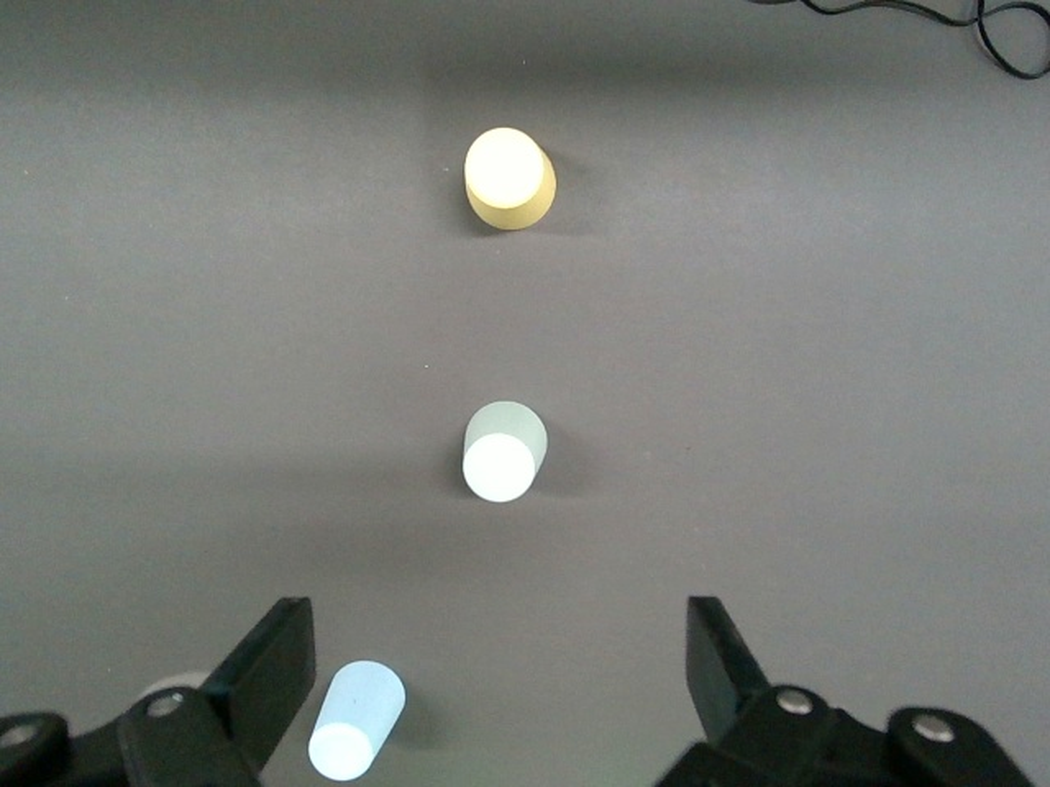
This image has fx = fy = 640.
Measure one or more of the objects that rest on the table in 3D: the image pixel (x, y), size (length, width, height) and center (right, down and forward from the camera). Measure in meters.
yellow cylinder: [511, 184], [0.067, 0.063, 0.085], [-0.010, -0.165, 0.500] m
light blue cylinder: [506, 443], [0.065, 0.065, 0.087], [-0.013, 0.044, 0.536] m

